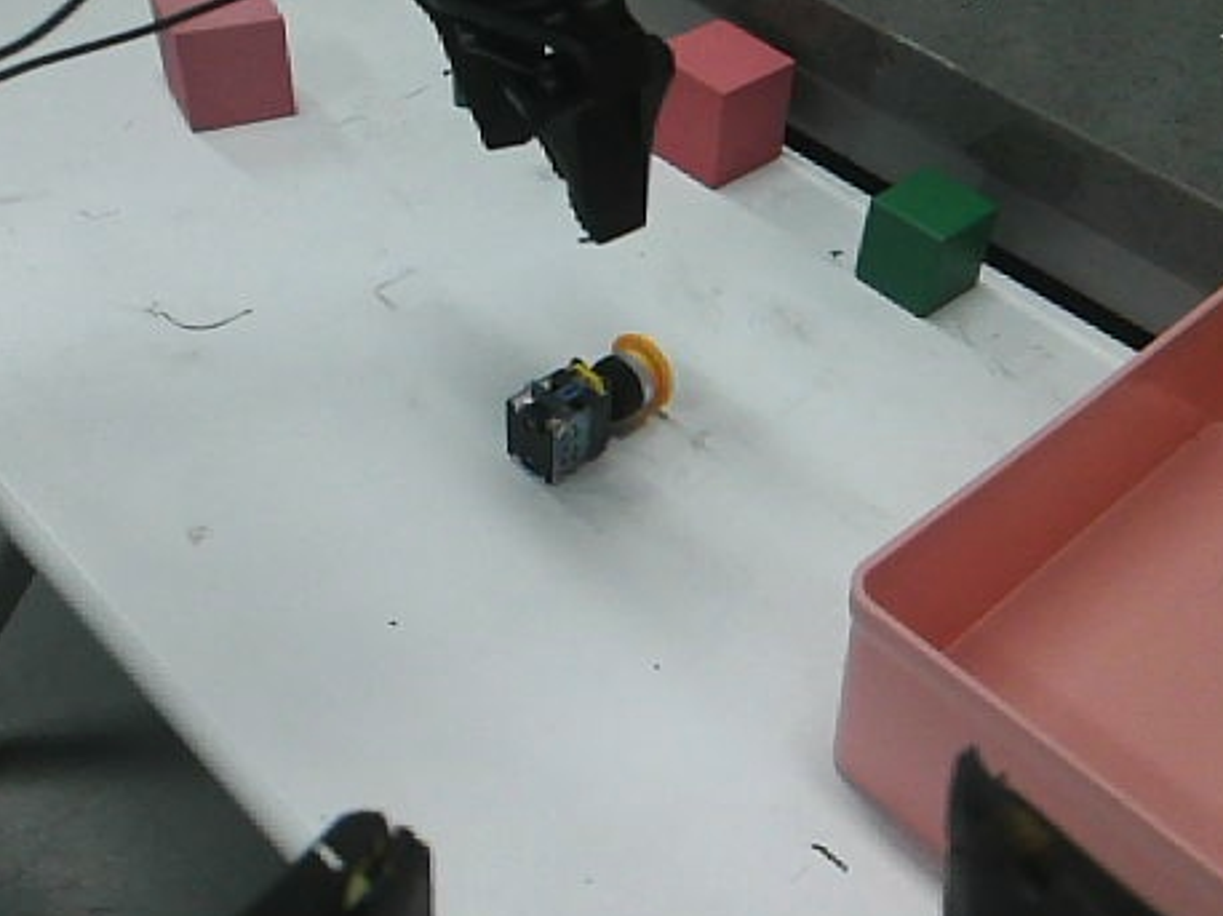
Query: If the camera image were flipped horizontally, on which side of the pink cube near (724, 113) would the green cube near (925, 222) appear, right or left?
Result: Left.
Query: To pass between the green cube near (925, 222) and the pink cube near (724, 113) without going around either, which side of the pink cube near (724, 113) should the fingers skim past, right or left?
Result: Right.
